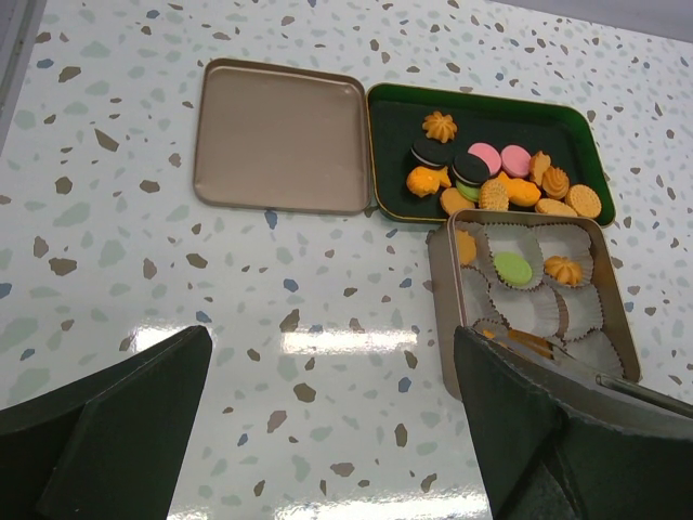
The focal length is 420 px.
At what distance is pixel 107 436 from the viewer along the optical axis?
85mm

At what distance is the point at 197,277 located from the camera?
396mm

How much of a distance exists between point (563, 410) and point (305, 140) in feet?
1.457

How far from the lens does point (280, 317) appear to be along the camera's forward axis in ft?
1.318

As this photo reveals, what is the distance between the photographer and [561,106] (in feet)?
1.860

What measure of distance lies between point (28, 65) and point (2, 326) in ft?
0.899

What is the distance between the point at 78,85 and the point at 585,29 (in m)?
0.733

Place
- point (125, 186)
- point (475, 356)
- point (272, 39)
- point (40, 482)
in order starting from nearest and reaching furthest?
point (40, 482) → point (475, 356) → point (125, 186) → point (272, 39)

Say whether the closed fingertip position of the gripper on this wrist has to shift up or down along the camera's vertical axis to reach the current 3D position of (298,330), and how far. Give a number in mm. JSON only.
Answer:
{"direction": "down", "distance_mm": 40}

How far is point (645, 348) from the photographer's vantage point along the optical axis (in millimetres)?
488

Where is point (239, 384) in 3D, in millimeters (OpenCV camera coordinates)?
(-101, 107, 373)

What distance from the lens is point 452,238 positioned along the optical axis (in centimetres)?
41.8

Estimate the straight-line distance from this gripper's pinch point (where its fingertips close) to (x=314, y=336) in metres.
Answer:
0.260

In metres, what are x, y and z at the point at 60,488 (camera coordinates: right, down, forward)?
(-0.050, 0.038, 0.071)

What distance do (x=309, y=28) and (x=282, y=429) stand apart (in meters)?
0.478

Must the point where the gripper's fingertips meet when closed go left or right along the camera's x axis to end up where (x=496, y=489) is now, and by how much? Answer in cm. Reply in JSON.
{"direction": "right", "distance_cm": 4.4}

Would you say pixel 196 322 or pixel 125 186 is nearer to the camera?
pixel 196 322

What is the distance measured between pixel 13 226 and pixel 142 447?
0.382 metres

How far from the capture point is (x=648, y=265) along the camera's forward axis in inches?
21.00

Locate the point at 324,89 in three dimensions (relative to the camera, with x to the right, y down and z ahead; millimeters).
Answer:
(-35, -210, 508)

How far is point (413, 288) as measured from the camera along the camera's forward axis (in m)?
0.445

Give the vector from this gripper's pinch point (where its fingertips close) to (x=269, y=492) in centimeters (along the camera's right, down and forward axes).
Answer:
(-6.2, 16.6, 20.1)

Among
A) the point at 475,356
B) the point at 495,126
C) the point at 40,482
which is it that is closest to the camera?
the point at 40,482

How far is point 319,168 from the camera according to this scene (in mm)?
468

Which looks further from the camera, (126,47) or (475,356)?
(126,47)

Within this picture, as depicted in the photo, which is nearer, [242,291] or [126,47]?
[242,291]

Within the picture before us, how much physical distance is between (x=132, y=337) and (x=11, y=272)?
11.8cm
